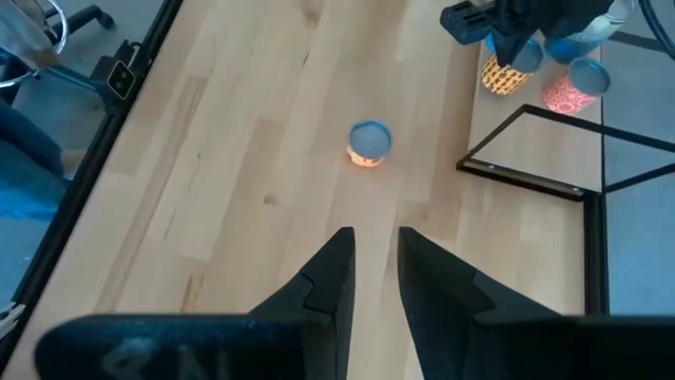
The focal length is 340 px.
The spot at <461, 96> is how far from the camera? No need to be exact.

About 57 cm.

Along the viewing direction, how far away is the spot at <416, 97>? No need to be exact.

It's 56 cm away.

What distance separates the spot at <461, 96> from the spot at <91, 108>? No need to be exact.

I get 143 cm.

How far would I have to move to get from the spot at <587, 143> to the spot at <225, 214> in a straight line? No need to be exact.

I'd say 55 cm.

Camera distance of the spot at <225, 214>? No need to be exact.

Roughly 48 cm.

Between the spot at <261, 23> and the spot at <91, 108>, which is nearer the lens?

The spot at <261, 23>, by the look of it.

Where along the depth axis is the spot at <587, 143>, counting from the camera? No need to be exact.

Somewhere near 51 cm.

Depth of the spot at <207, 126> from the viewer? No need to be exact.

The camera is 52 cm from the spot at <207, 126>.

